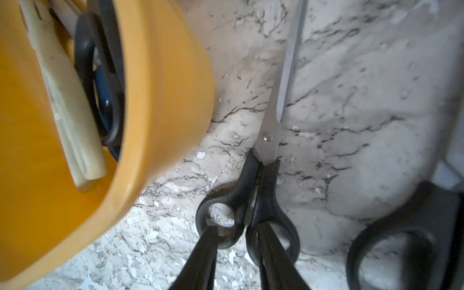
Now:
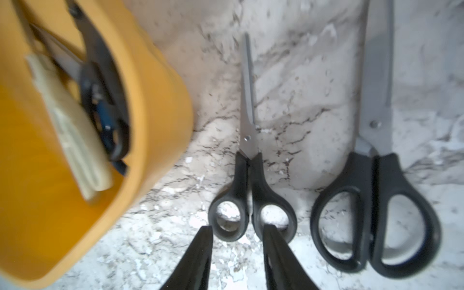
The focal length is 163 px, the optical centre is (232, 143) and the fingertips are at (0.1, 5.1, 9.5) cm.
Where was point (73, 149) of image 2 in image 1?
[63, 122]
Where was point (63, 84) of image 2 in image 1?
[59, 41]
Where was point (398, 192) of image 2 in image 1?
out of view
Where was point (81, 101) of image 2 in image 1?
[74, 62]
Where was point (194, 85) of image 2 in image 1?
[219, 63]
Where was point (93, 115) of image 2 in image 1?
[93, 86]
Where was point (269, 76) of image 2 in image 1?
[324, 62]
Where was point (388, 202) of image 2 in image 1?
out of view
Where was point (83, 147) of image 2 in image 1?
[69, 122]
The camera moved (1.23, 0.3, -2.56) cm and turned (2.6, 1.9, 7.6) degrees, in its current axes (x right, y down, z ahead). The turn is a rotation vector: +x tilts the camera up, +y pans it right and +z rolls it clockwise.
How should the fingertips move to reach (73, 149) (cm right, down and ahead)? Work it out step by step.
Same point in image 1: (63, 122)
Lens distortion: small
With the camera's turn undone = (63, 122) rotated by (-2.6, -1.9, -7.6) degrees = (51, 152)
Parallax in x = 51 - 73 = -22 px
Pixels from centre = 51 - 232 = -181 px
Depth = (focal length × move right - pixels from centre × move ahead) / parallax = (163 × 1.23 - (-181) × (-2.56)) / (-22) = (200.49 - 463.36) / (-22) = -262.87 / (-22) = 11.9 cm
Right of the camera = (x - centre x) × depth / focal length = (73 - 232) × 11.9 / 163 = -11.6 cm
Down from the camera = (y - centre y) × depth / focal length = (149 - 143) × 11.9 / 163 = 0.4 cm
Offset = (right, down, depth) - fingertips = (-11.6, 0.4, 11.9) - (0.1, 5.1, 9.5) = (-11.7, -4.7, 2.4) cm
Between the fingers? no
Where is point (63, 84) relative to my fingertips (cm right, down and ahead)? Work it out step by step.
Same point in image 1: (59, 41)
Lens distortion: small
With the camera's turn undone = (59, 41) rotated by (-2.6, -1.9, -7.6) degrees = (40, 72)
Parallax in x = 40 - 63 = -23 px
Pixels from centre = 40 - 232 = -192 px
Depth = (focal length × move right - pixels from centre × move ahead) / parallax = (163 × 1.23 - (-192) × (-2.56)) / (-23) = (200.49 - 491.52) / (-23) = -291.03 / (-23) = 12.7 cm
Right of the camera ≈ -13.3 cm
Down from the camera ≈ -4.3 cm
Offset = (right, down, depth) - fingertips = (-13.3, -4.3, 12.7) - (0.1, 5.1, 9.5) = (-13.4, -9.4, 3.2) cm
Between the fingers? no
